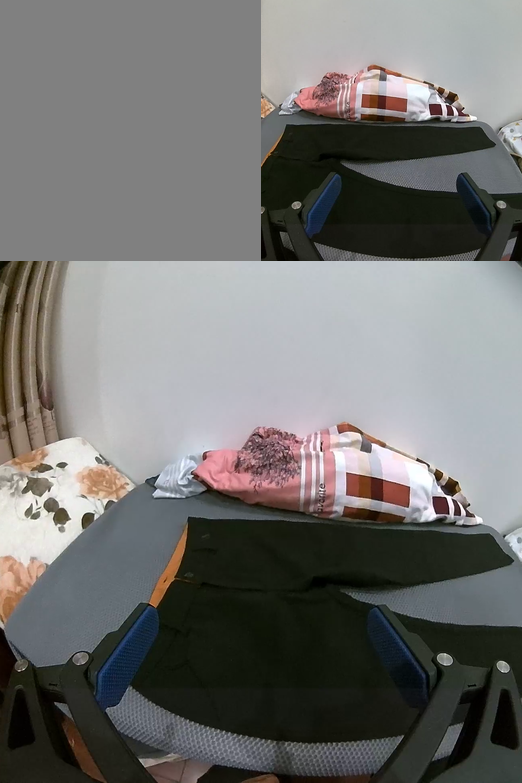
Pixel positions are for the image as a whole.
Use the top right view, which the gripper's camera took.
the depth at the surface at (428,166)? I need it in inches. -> The range from the camera to the surface at (428,166) is 14.2 inches.
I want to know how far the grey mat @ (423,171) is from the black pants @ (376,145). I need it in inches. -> As the crow flies, the grey mat @ (423,171) to the black pants @ (376,145) is 6.3 inches.
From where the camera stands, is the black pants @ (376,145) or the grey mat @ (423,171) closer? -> Of the black pants @ (376,145) and the grey mat @ (423,171), the one in front from the camera's view is the grey mat.
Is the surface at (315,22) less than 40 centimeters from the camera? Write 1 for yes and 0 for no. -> 0
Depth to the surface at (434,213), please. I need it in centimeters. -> The surface at (434,213) is at a depth of 24.3 centimeters.
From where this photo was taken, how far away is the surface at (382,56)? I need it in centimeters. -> The estimated depth of the surface at (382,56) from the camera is 57.1 centimeters.
